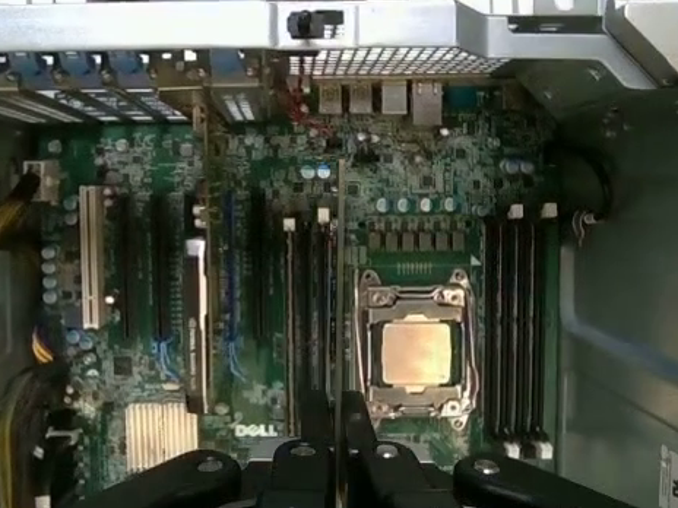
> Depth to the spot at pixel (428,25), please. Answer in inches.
About 8.0 in from the camera.
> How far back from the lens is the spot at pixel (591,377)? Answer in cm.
Depth: 34.3 cm.
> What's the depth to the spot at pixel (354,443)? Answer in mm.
Approximately 118 mm.
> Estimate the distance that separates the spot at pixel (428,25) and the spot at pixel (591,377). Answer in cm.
Estimated: 23.5 cm.
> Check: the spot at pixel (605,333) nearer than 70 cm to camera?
Yes
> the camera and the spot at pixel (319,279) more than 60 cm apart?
No
